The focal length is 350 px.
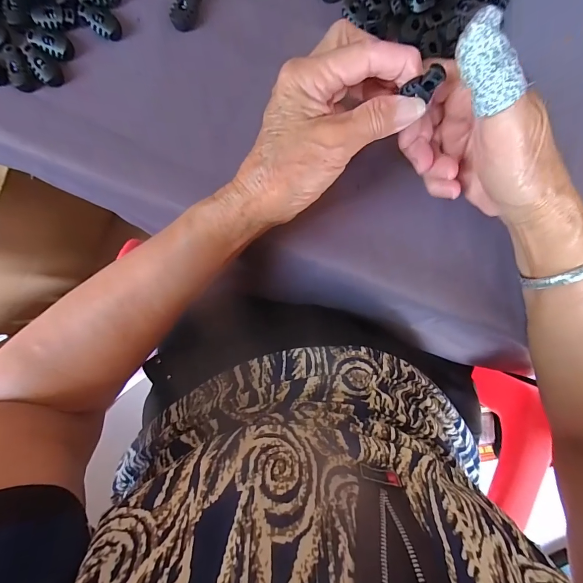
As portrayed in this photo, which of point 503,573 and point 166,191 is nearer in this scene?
point 503,573

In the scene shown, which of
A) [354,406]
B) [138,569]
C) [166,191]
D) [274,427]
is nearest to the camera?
[138,569]

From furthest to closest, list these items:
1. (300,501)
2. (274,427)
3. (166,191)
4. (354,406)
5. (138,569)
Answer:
(166,191)
(354,406)
(274,427)
(300,501)
(138,569)

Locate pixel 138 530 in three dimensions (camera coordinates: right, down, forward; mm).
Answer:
(-73, 115, 162)

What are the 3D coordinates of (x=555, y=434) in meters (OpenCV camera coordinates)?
(0.239, 0.129, 0.299)

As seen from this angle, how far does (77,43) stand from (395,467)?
375 millimetres

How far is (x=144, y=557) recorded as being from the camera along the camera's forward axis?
15.0cm

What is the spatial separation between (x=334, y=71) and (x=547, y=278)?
194mm

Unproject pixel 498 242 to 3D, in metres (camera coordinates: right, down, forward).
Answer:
(0.172, -0.040, 0.286)

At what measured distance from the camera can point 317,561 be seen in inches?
5.76

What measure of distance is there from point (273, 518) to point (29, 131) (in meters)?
0.32

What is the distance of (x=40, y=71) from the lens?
268 millimetres

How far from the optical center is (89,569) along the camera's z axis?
5.54 inches

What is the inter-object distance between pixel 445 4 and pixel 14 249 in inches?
24.84

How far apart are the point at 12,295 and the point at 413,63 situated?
66.7 centimetres

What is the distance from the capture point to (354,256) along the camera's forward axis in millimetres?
283

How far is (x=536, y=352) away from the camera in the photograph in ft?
0.91

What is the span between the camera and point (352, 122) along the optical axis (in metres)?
0.21

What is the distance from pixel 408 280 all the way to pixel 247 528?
8.58 inches

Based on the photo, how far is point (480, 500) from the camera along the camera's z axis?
213 mm

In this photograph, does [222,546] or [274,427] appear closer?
[222,546]

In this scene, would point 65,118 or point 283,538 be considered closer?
point 283,538

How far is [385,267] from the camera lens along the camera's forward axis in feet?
0.94
